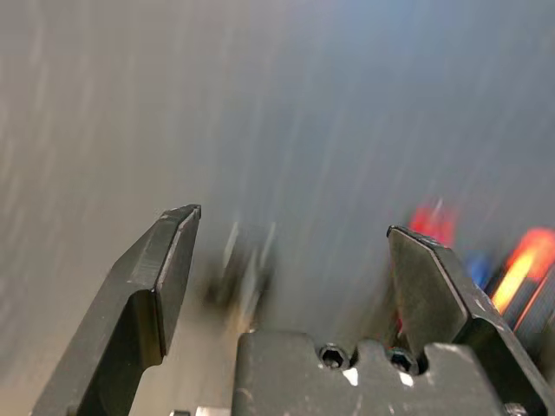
real distance point (510, 91) to point (58, 30): 0.26 metres
point (156, 308) vs point (58, 30) nearer: point (156, 308)
straight-line distance point (101, 185) to point (156, 308): 0.18 metres
point (455, 372) distance from lens: 0.06 metres
3D dist point (506, 311) to point (455, 372): 0.17 metres
more distant of point (101, 185) / point (506, 311): point (101, 185)
